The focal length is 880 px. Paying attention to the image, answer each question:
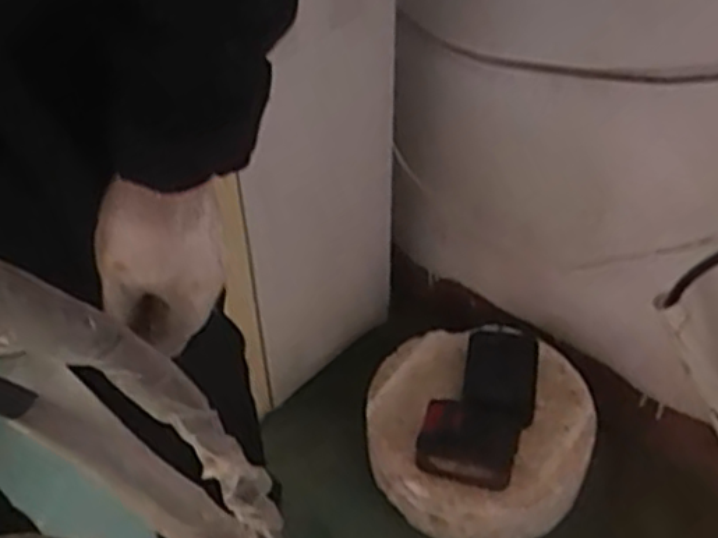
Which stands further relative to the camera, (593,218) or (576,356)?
(576,356)

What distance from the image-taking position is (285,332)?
1.363 metres

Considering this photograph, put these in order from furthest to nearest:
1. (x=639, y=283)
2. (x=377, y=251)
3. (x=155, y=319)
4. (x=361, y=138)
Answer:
(x=377, y=251) → (x=361, y=138) → (x=639, y=283) → (x=155, y=319)

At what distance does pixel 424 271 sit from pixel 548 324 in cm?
21.1

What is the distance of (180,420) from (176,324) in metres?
0.088

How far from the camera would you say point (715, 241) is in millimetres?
892

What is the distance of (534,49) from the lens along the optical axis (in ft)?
3.476

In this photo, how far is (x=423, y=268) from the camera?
4.388 feet

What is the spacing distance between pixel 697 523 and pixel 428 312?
46.5cm

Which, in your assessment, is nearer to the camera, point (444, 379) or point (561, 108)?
point (561, 108)

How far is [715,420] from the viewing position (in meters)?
1.070

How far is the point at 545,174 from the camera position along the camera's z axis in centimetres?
106.4

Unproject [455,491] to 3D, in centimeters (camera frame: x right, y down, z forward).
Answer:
(11.7, 27.1, 106.8)

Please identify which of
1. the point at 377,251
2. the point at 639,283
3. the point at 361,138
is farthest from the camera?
the point at 377,251

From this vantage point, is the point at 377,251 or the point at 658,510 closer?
the point at 658,510

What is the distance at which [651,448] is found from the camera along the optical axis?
120.9cm

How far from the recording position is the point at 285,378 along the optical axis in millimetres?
1417

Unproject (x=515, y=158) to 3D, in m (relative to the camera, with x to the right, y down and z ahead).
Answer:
(0.190, -0.135, 1.096)

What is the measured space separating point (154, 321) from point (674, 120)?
58.7cm

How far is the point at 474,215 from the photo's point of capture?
116.9 centimetres

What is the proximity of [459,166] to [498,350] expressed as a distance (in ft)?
0.817

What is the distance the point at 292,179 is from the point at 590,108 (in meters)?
0.396

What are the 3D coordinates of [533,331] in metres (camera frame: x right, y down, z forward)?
(0.247, 0.089, 1.261)
